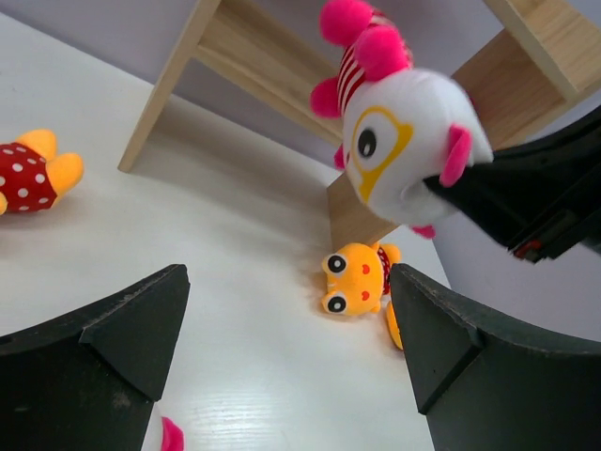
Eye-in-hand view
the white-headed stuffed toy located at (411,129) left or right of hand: right
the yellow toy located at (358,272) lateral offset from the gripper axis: right 9 cm
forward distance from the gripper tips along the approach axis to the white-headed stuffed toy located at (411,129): 12 cm
